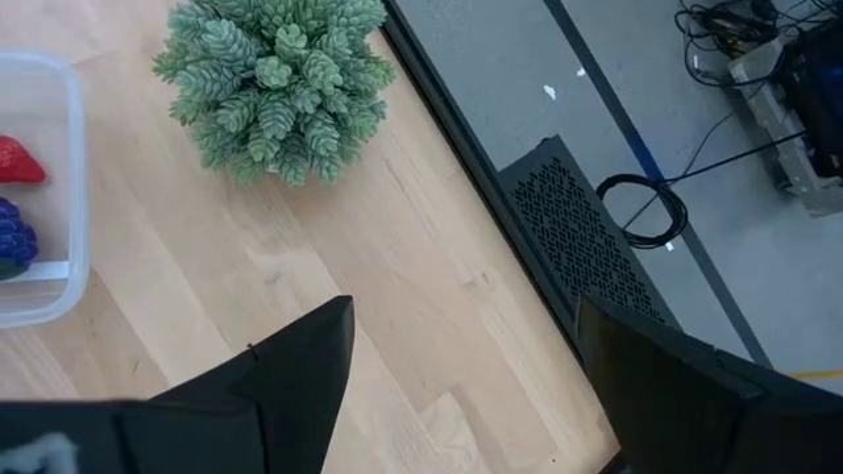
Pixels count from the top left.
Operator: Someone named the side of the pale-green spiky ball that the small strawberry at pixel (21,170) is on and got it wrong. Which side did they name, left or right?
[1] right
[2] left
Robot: [1]
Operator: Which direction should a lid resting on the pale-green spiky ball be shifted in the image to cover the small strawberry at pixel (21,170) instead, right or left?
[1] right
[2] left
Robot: [2]
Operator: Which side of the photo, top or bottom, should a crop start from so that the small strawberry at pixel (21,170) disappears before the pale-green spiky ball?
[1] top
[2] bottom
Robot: [2]
